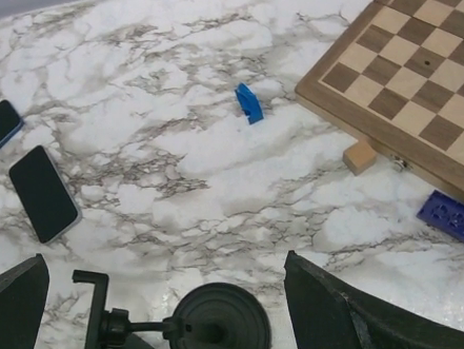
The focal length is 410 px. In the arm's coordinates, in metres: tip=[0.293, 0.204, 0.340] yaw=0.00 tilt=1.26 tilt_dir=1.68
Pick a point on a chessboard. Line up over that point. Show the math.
Chessboard: pixel (416, 79)
Going straight down, the gripper lands at: (280, 336)
Error right in the picture: about 0.173 m
Error up in the picture: about 0.256 m
Picture right, in the arm's axes = (cos(yaw), sin(yaw)) = (cos(0.00), sin(0.00)) = (1.000, 0.000)
Picture up, in the arm's axes = (-sin(yaw), cos(yaw)) = (0.000, 1.000)
Move = error right * picture right + error up * picture up = 0.173 * (1.000, 0.000) + 0.256 * (0.000, 1.000) = (0.173, 0.256) m
New position = tip + move = (0.293, 0.204) + (0.173, 0.256) = (0.466, 0.460) m
Length of the move = sqrt(0.173^2 + 0.256^2) = 0.309 m
Lined up before the move (within 0.02 m)? 0.309 >= 0.02, so no
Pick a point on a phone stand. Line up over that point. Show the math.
Phone stand: pixel (217, 331)
Going straight down, the gripper lands at: (280, 336)
Error right in the picture: about -0.064 m
Error up in the picture: about 0.006 m
Picture right, in the arm's axes = (cos(yaw), sin(yaw)) = (cos(0.00), sin(0.00)) = (1.000, 0.000)
Picture up, in the arm's axes = (-sin(yaw), cos(yaw)) = (0.000, 1.000)
Move = error right * picture right + error up * picture up = -0.064 * (1.000, 0.000) + 0.006 * (0.000, 1.000) = (-0.064, 0.006) m
New position = tip + move = (0.293, 0.204) + (-0.064, 0.006) = (0.229, 0.210) m
Length of the move = sqrt((-0.064)^2 + 0.006^2) = 0.064 m
Lined up before the move (within 0.02 m)? 0.064 >= 0.02, so no
